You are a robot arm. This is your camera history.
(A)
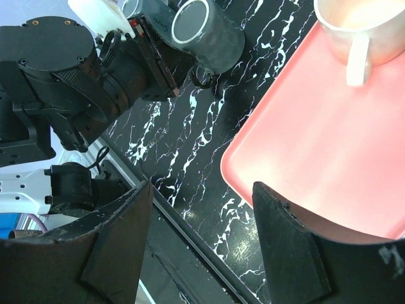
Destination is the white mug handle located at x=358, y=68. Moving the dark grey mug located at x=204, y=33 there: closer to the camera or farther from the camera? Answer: closer
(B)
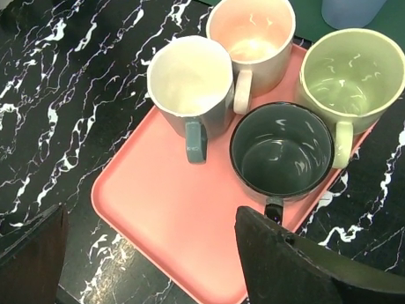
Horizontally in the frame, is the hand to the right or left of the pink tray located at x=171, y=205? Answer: left
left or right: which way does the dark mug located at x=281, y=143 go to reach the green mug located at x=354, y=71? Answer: right
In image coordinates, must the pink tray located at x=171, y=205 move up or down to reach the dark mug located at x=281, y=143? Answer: up
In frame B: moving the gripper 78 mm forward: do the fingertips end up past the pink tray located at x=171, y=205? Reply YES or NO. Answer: NO
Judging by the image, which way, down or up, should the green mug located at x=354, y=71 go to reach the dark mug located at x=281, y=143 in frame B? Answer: down
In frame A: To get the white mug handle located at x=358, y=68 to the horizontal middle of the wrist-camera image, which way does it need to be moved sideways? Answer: left
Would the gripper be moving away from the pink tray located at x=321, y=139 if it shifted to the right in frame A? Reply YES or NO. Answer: NO
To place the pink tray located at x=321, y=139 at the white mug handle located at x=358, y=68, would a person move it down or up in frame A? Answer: up
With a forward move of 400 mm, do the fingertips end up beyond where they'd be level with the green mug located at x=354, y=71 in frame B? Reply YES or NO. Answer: YES
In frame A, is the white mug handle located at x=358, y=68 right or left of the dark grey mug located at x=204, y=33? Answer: right
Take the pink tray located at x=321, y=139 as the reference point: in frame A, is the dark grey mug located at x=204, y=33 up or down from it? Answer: up
